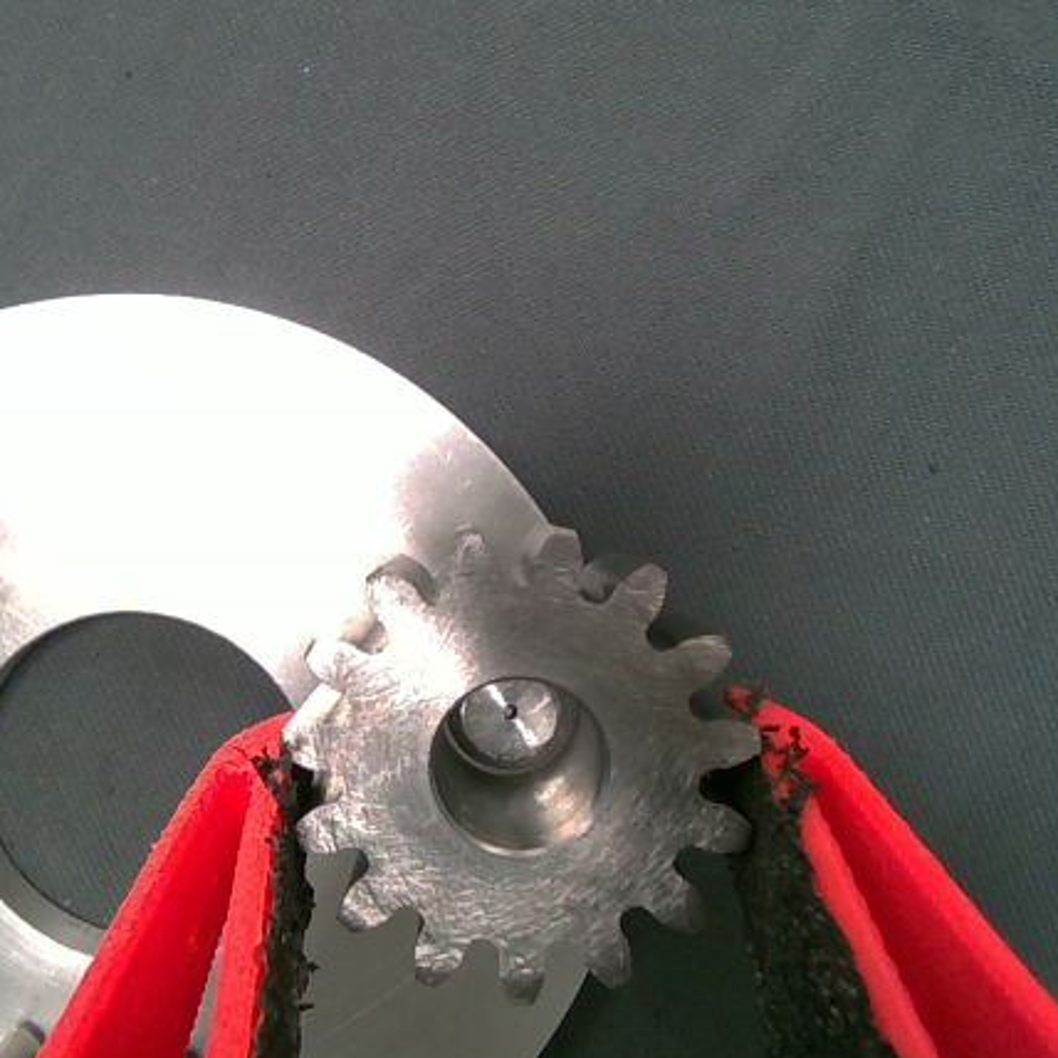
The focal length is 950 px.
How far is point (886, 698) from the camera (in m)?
0.14
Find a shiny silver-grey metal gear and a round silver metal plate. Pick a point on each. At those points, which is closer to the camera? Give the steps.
Shiny silver-grey metal gear: pixel (522, 859), depth ≈ 8.0 cm
Round silver metal plate: pixel (203, 463), depth ≈ 13.2 cm
Depths: 8.0 < 13.2
Closer to the camera: shiny silver-grey metal gear
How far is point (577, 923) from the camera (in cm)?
8.0
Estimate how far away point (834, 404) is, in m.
0.14
